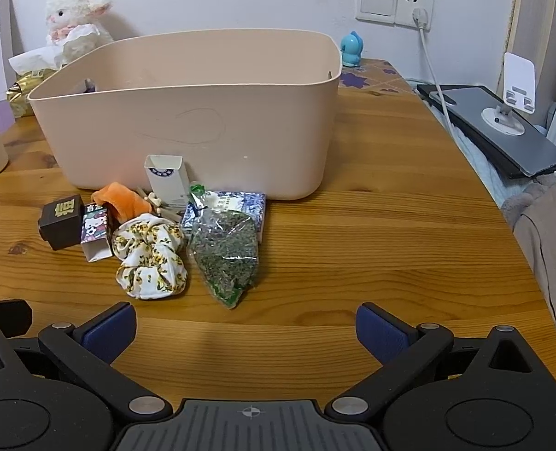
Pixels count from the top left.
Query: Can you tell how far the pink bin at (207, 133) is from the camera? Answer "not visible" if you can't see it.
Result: 253 mm.
